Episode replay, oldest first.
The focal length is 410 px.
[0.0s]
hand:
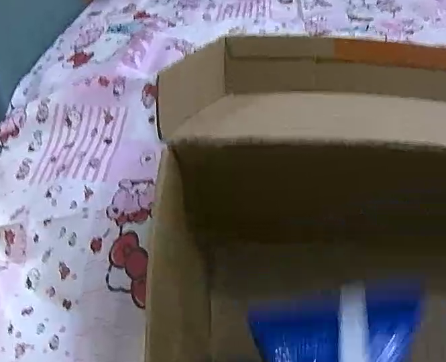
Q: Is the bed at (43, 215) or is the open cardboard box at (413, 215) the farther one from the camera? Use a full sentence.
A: Measured from the camera, the farther of the bed at (43, 215) and the open cardboard box at (413, 215) is the bed.
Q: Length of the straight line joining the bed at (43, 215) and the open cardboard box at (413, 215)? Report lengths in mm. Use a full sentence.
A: The Euclidean distance from the bed at (43, 215) to the open cardboard box at (413, 215) measures 292 millimetres.
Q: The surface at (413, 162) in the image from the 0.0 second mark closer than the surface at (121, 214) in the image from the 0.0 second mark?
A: yes
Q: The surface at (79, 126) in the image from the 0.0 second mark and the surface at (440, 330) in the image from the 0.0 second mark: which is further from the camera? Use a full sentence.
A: Comparing how far the surface at (79, 126) in the image from the 0.0 second mark and the surface at (440, 330) in the image from the 0.0 second mark are from the camera, the farther is the surface at (79, 126) in the image from the 0.0 second mark.
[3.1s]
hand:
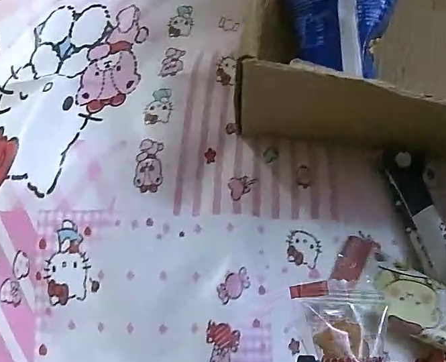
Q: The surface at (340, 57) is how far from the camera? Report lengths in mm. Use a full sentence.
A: The z-distance from the camera to the surface at (340, 57) is 186 millimetres.
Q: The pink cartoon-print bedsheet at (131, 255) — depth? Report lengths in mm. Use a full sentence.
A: Seen from the camera, the pink cartoon-print bedsheet at (131, 255) lies at a depth of 190 millimetres.
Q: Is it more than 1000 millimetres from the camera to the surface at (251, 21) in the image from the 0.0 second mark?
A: no
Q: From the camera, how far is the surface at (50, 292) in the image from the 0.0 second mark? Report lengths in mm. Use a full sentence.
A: In camera coordinates, the surface at (50, 292) in the image from the 0.0 second mark has a depth of 286 millimetres.
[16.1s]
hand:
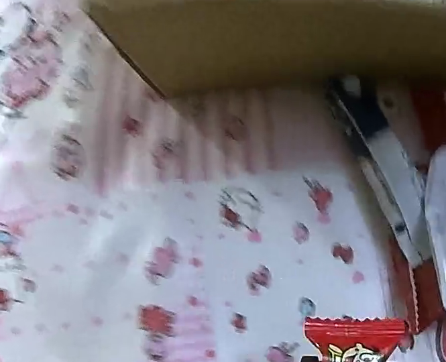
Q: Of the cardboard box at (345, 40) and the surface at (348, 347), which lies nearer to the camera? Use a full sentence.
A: Between the surface at (348, 347) and the cardboard box at (345, 40), the nearer to the camera turns out to be the surface at (348, 347).
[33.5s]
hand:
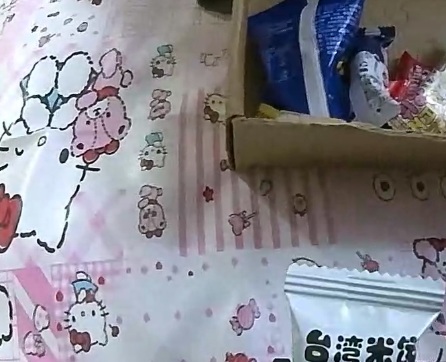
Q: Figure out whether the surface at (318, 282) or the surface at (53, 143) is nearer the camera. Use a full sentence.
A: Depth-wise, of the surface at (53, 143) and the surface at (318, 282), the nearer is the surface at (318, 282).
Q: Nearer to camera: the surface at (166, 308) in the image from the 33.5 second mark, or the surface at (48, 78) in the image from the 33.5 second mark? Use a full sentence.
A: Of the surface at (166, 308) in the image from the 33.5 second mark and the surface at (48, 78) in the image from the 33.5 second mark, the one in front from the camera's view is the surface at (166, 308) in the image from the 33.5 second mark.
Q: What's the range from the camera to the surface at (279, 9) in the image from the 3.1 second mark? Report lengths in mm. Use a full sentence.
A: The z-distance from the camera to the surface at (279, 9) in the image from the 3.1 second mark is 226 millimetres.
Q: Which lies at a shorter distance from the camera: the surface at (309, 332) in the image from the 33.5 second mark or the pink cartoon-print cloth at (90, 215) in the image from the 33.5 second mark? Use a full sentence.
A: The nearer to the camera, of the surface at (309, 332) in the image from the 33.5 second mark and the pink cartoon-print cloth at (90, 215) in the image from the 33.5 second mark, is the surface at (309, 332) in the image from the 33.5 second mark.
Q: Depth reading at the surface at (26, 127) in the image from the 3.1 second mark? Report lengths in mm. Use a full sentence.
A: The surface at (26, 127) in the image from the 3.1 second mark appears at a camera distance of 220 millimetres.
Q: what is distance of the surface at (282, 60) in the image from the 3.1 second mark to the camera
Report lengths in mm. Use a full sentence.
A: In camera coordinates, the surface at (282, 60) in the image from the 3.1 second mark has a depth of 218 millimetres.
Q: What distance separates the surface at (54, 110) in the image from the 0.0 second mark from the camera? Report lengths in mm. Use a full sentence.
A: The camera sees the surface at (54, 110) in the image from the 0.0 second mark at a depth of 417 millimetres.
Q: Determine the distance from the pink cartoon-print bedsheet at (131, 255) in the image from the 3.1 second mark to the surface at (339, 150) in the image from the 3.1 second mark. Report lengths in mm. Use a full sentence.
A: The pink cartoon-print bedsheet at (131, 255) in the image from the 3.1 second mark and the surface at (339, 150) in the image from the 3.1 second mark are 119 millimetres apart.
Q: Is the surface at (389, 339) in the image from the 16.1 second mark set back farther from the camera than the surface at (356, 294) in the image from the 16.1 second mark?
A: no
